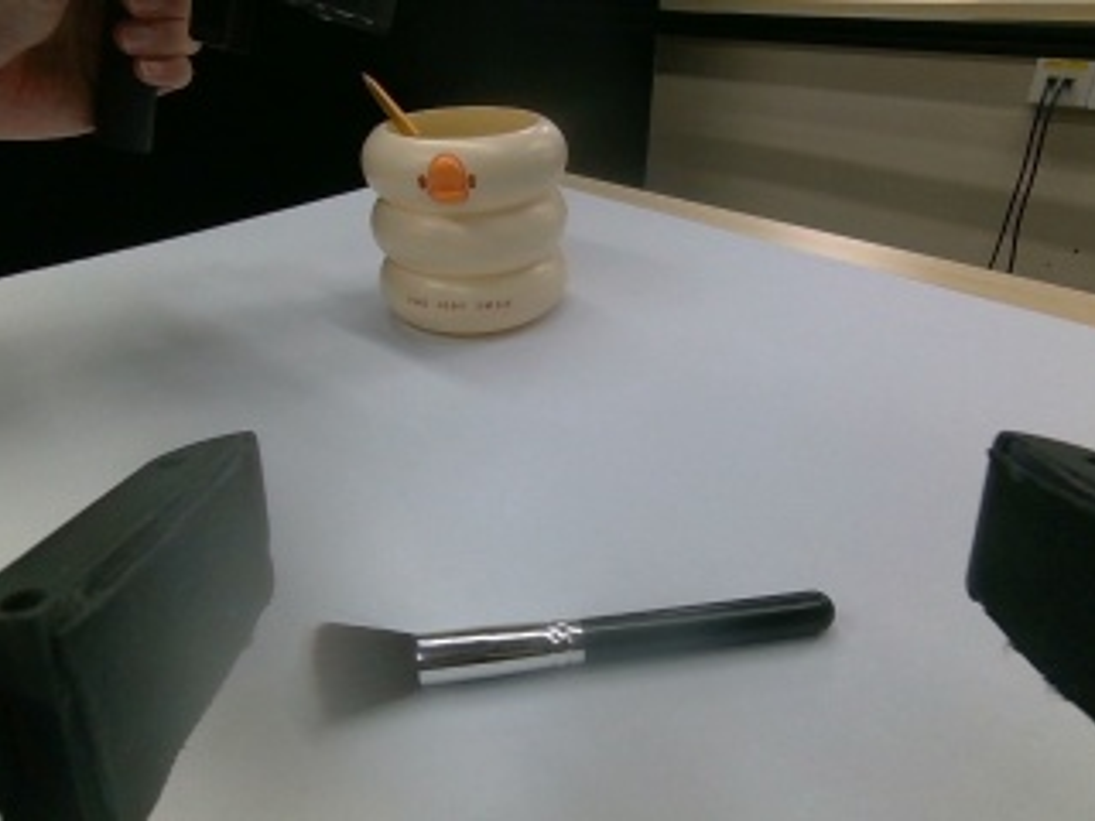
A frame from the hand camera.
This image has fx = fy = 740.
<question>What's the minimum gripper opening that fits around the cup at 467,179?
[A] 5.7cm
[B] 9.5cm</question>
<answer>[B]</answer>
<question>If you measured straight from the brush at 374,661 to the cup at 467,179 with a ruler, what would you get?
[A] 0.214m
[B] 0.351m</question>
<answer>[A]</answer>
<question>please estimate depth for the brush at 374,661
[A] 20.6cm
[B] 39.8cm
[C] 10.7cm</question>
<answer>[A]</answer>
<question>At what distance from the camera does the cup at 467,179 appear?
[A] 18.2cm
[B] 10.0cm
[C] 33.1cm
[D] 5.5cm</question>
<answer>[C]</answer>
